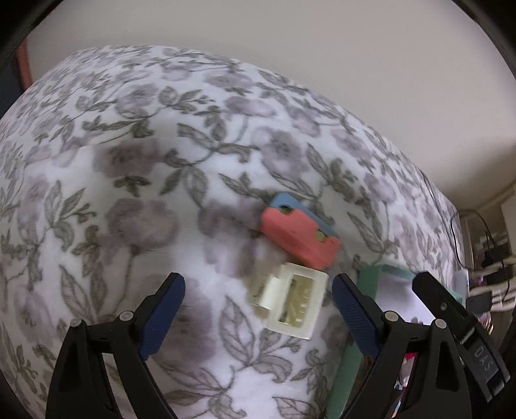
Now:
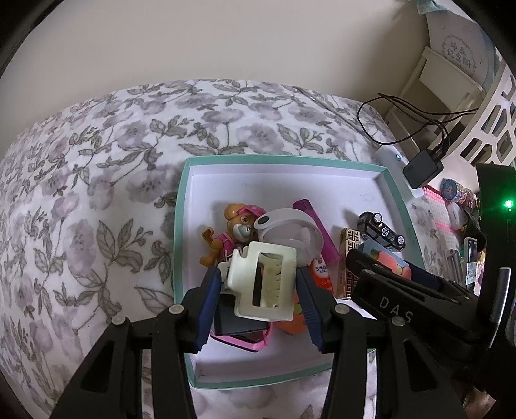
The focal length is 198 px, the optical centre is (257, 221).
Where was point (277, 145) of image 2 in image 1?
[414, 252]
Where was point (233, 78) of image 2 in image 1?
[378, 131]
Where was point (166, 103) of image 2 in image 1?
[321, 127]
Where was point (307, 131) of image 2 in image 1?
[430, 240]
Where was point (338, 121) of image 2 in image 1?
[443, 230]
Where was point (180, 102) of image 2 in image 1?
[336, 136]
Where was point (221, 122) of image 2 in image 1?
[381, 199]
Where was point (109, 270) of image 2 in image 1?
[237, 375]
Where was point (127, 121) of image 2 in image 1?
[269, 123]
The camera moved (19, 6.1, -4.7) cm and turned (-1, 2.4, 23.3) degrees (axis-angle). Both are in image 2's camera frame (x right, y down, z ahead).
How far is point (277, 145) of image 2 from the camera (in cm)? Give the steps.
Match in image 1: (414, 252)
Lens distortion: too large to triangulate
Depth by eye ~ 27.6 cm
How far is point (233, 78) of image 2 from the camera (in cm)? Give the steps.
Match in image 1: (378, 131)
Lens distortion: too large to triangulate
Depth by eye ~ 36.3 cm
